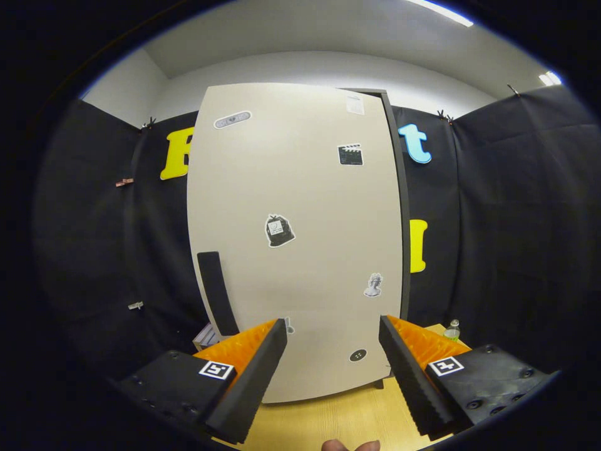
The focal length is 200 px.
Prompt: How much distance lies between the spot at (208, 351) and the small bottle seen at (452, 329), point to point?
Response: 68 centimeters

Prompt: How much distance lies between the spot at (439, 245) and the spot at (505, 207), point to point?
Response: 44 centimeters

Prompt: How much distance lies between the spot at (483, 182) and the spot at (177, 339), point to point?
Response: 179 centimeters

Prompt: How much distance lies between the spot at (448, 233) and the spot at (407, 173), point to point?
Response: 44 centimeters

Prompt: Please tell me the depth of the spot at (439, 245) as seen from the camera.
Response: 91 centimeters

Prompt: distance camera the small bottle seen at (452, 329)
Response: 42 centimeters

